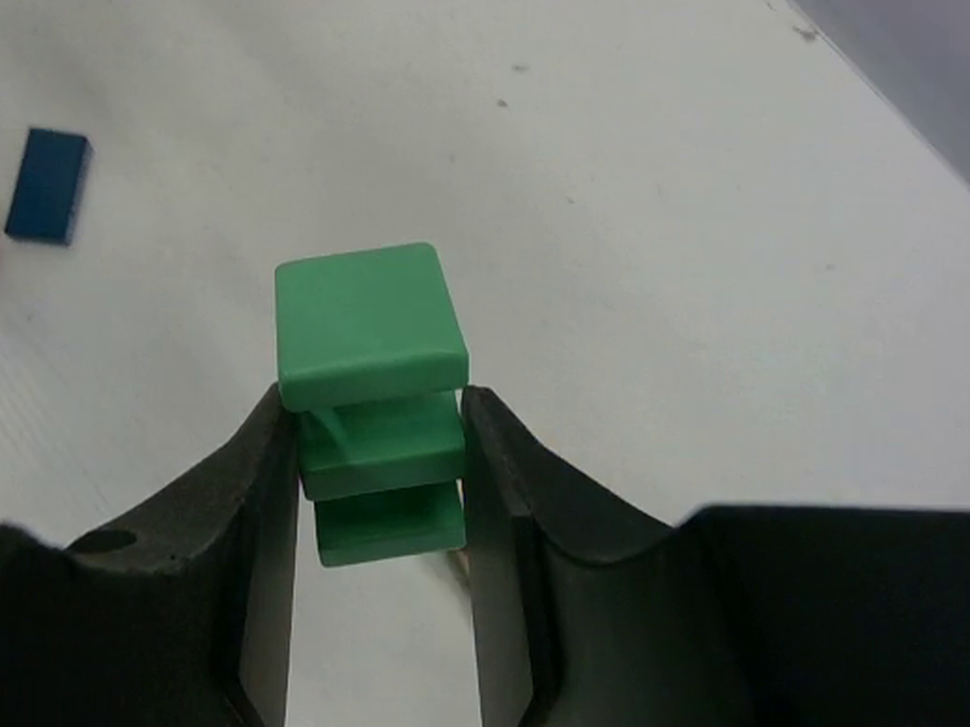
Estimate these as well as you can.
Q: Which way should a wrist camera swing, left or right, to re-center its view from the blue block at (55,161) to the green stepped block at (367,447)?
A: right
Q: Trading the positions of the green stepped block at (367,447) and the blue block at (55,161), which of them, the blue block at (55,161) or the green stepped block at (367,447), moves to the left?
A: the green stepped block
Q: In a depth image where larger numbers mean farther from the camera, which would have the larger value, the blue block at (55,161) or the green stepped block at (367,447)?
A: the blue block
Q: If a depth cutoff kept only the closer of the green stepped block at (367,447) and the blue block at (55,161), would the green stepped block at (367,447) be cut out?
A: no
